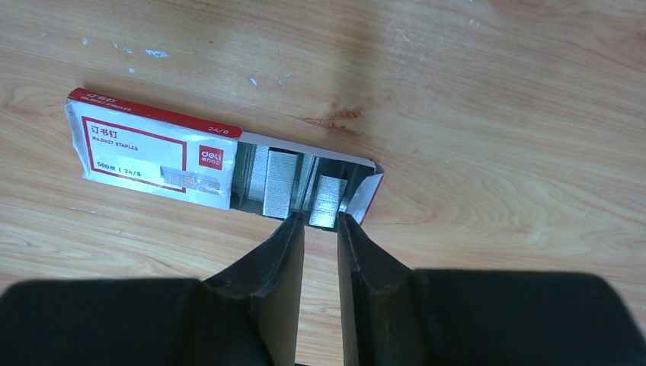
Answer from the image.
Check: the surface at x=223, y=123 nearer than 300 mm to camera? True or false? true
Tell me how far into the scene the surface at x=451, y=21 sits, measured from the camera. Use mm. 113
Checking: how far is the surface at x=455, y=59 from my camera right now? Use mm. 120
